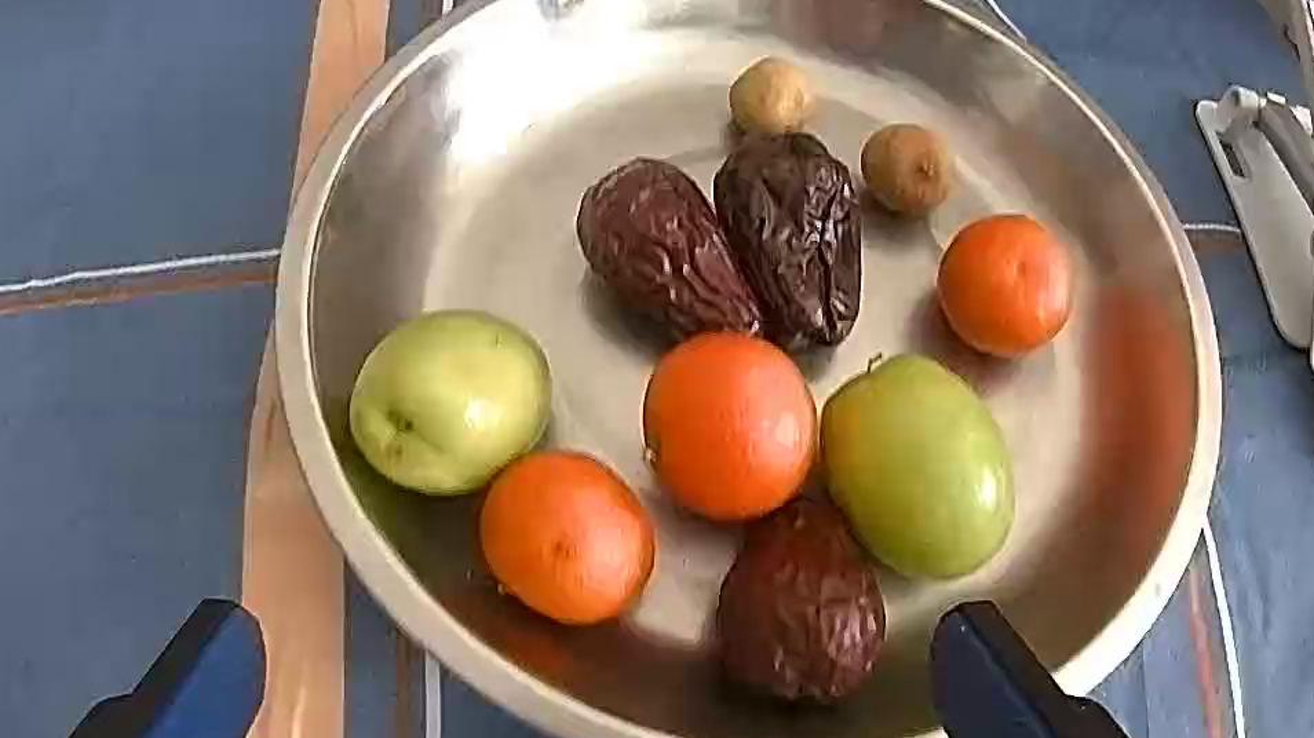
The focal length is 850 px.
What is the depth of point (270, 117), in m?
0.241
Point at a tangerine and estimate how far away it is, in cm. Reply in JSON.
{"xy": [729, 412], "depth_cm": 16.2}
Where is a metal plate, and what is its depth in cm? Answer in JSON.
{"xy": [445, 187], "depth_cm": 22.1}
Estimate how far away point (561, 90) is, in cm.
23.7
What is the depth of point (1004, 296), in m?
0.184
